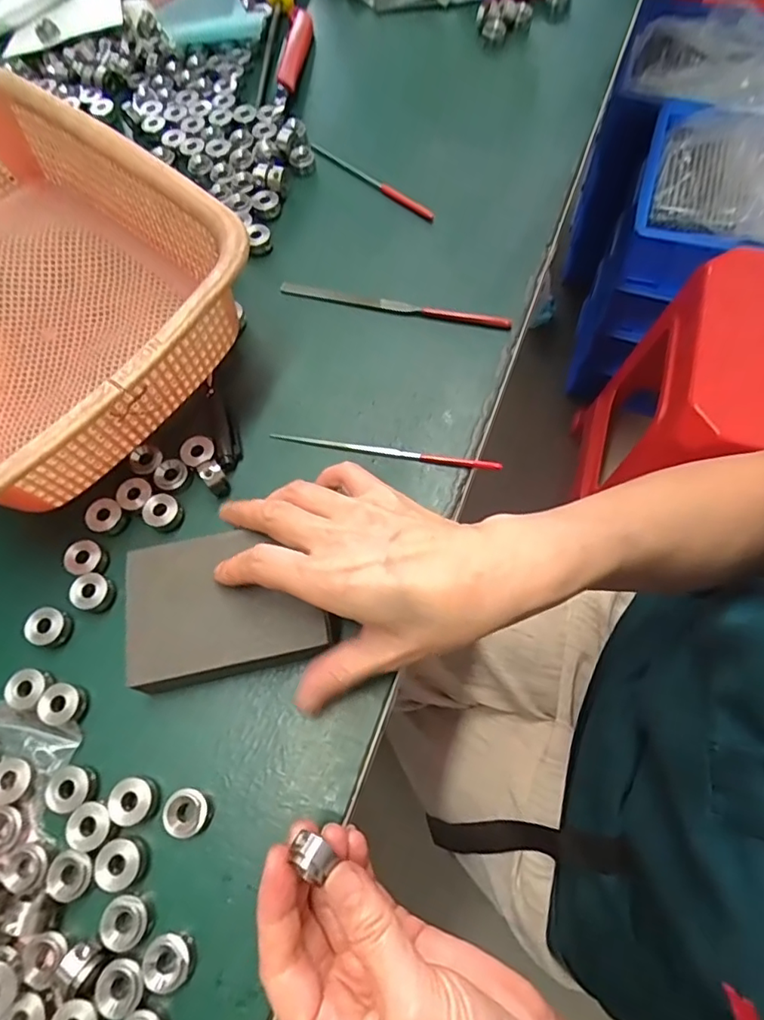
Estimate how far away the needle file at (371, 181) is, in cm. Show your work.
Edge pixels: (311, 145), (434, 219)
True span ≈ 10.8 cm
Span in the image = √((434 - 311)² + (219 - 145)²) = 144 px
Focal length ≈ 560 px
Distance = focal length × true span / span in the image = 560 × 10.8 / 144 = 42.0 cm
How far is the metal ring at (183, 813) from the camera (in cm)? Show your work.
Edge pixels: (186, 787), (186, 839)
True span ≈ 2.4 cm
Span in the image = 839 - 787 = 52 px
Distance = focal length × true span / span in the image = 560 × 2.4 / 52 = 25.8 cm
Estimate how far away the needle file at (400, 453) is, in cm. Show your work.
Edge pixels: (272, 438), (502, 467)
True span ≈ 13.5 cm
Span in the image = √((502 - 272)² + (467 - 438)²) = 232 px
Distance = focal length × true span / span in the image = 560 × 13.5 / 232 = 32.6 cm
